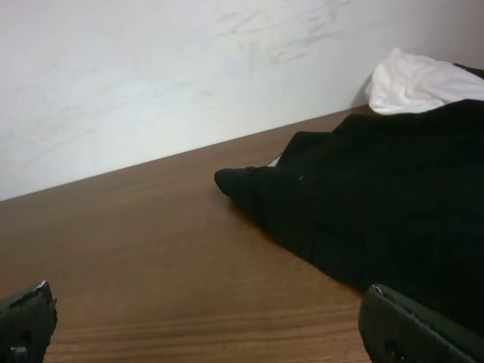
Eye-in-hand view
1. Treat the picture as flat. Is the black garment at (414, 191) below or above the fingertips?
Above
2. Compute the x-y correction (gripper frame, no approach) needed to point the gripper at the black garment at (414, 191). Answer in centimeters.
Right: 21.5 cm / down: 8.2 cm
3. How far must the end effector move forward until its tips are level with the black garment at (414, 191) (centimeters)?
23.5 cm
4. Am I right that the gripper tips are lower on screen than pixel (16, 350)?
No
